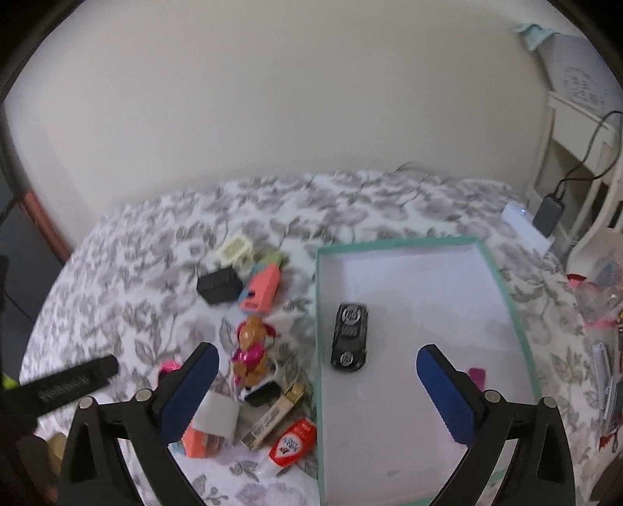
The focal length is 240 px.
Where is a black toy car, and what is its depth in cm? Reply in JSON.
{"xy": [349, 337], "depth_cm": 22.3}
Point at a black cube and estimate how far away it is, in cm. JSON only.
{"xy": [219, 286], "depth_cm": 27.4}
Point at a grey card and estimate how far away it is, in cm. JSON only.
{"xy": [216, 419], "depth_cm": 17.8}
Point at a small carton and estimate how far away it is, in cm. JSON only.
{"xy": [273, 417], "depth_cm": 19.0}
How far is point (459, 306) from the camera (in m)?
0.25
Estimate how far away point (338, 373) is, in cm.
22.6
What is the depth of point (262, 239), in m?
0.37
